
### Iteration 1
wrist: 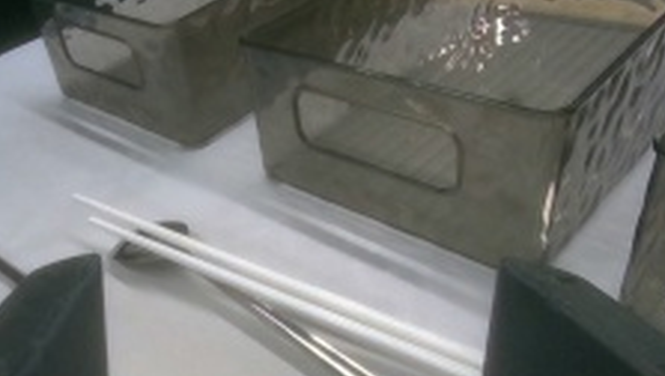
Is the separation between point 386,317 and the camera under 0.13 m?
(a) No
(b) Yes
(a)

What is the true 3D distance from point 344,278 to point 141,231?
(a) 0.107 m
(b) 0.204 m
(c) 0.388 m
(a)


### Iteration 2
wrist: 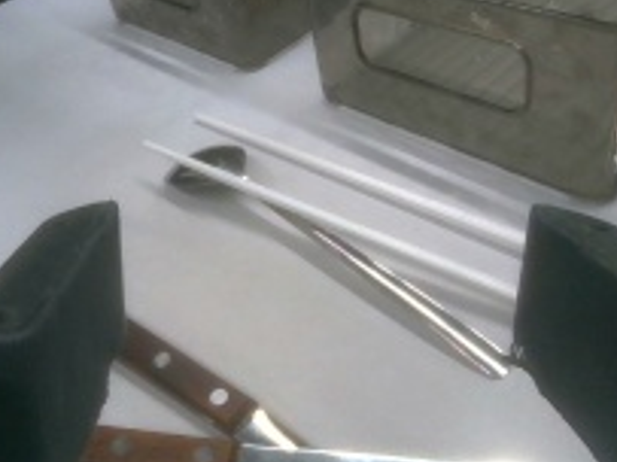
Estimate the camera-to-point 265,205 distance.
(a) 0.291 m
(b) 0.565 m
(a)

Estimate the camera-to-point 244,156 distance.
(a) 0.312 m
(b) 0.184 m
(a)


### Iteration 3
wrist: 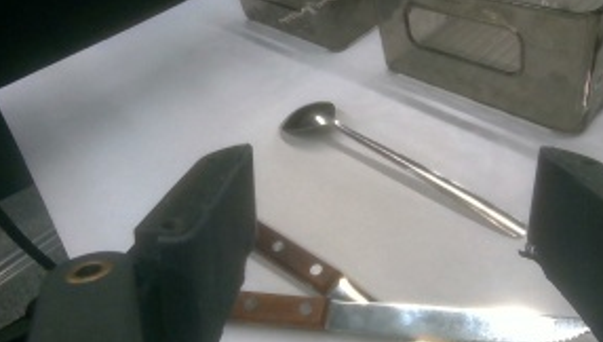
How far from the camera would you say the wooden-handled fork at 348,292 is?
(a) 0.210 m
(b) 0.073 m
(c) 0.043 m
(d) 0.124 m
(a)

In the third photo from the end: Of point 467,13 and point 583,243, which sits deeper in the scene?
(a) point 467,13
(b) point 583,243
(a)


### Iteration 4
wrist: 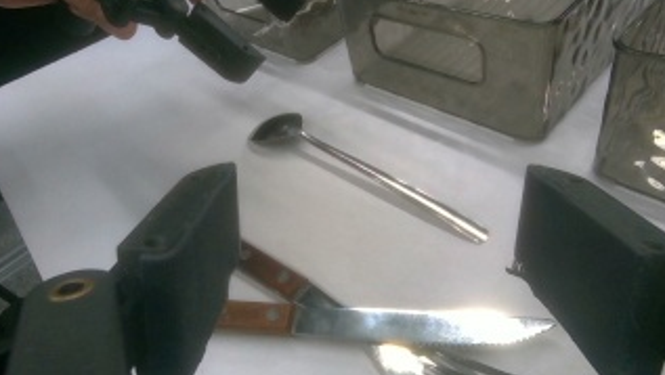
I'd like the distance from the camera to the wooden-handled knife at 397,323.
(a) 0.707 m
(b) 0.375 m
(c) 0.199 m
(c)


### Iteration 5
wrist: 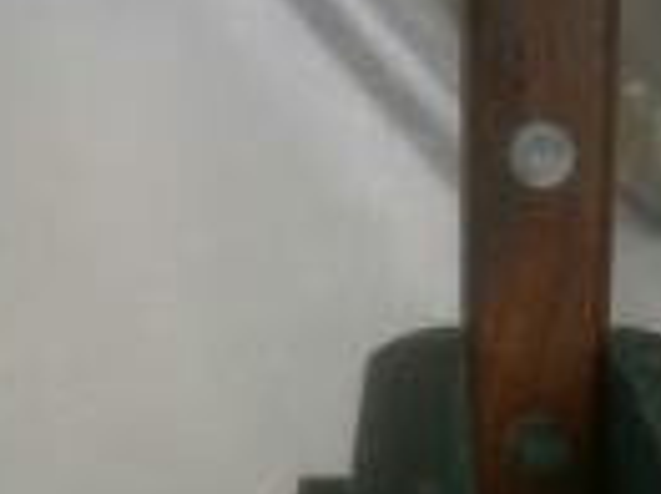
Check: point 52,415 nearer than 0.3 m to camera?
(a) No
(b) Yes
(b)

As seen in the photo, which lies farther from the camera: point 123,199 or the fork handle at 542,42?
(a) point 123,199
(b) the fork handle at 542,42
(a)

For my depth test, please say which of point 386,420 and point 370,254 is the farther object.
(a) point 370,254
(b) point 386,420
(a)

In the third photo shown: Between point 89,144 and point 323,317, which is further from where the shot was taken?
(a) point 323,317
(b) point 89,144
(b)


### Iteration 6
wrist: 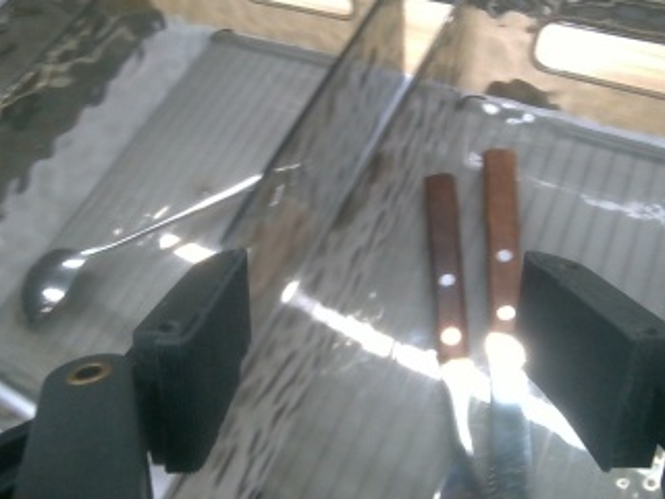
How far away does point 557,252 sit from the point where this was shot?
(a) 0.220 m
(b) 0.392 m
(a)

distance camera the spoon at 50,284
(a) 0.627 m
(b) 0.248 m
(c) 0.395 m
(b)

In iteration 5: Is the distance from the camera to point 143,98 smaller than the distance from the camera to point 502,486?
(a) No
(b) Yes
(a)

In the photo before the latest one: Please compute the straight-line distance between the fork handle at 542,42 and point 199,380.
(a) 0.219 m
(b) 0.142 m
(b)

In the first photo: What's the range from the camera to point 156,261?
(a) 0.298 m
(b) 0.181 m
(a)

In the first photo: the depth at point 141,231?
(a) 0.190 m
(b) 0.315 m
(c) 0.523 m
(b)

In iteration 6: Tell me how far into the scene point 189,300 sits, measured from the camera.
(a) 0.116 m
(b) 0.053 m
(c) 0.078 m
(c)

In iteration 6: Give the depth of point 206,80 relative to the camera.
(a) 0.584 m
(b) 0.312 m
(b)

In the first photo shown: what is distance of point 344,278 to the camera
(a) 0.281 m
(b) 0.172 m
(a)

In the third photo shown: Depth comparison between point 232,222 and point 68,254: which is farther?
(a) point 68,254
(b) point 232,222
(a)

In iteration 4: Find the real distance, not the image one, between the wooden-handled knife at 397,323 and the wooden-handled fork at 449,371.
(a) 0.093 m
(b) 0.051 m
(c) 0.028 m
(c)

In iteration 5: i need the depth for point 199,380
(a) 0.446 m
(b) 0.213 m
(b)

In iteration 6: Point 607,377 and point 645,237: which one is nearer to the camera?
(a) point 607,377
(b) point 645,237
(a)

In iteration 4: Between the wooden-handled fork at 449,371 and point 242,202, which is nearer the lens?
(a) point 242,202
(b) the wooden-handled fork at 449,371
(b)

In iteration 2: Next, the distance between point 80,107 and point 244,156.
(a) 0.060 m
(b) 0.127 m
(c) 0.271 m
(b)

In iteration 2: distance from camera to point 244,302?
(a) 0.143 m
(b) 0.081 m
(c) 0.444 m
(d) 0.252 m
(d)

